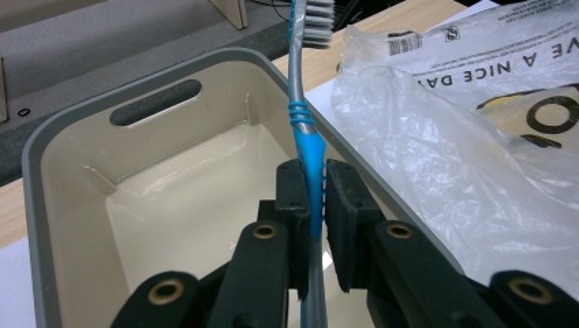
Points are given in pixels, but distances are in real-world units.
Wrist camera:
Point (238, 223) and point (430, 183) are 15.9 centimetres apart.
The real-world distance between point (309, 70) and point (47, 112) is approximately 148.4 centimetres.
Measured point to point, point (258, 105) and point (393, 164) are 14.7 centimetres apart.
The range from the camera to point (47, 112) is 134.7 centimetres.
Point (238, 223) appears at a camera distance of 26.1 centimetres.
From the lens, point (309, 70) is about 40.1 centimetres away.
